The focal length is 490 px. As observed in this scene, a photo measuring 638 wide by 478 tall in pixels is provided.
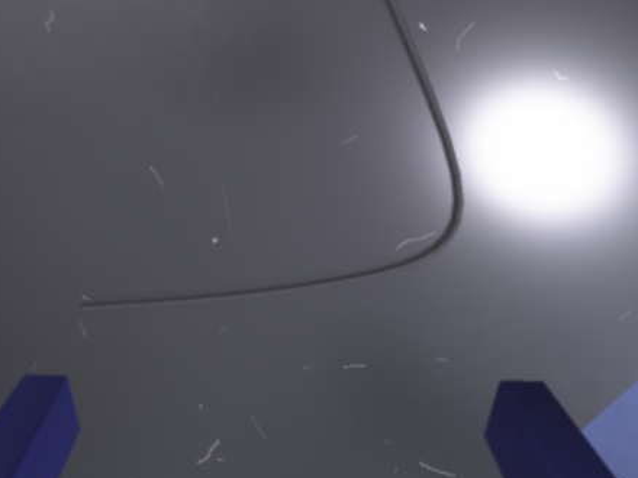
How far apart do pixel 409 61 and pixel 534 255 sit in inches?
4.86

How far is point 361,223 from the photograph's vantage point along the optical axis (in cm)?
24.8

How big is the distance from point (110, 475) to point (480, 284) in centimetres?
26.4

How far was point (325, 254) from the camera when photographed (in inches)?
9.99

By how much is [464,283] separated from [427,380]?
6.9 centimetres

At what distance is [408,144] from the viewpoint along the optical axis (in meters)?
0.231

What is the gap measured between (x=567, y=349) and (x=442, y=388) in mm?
74

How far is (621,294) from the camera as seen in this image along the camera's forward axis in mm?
286

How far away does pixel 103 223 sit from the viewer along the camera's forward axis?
0.232m

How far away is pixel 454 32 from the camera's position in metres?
0.211

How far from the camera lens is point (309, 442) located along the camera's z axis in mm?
318

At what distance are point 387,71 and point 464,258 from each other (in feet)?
0.348

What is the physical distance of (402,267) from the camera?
0.849 ft

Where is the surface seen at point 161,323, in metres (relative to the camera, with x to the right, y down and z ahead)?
(-0.086, 0.047, 0.263)

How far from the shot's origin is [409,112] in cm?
22.4

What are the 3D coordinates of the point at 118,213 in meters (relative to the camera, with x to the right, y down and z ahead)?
(-0.098, -0.012, 0.230)

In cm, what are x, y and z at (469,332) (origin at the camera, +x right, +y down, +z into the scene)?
(8.4, 5.3, 28.8)
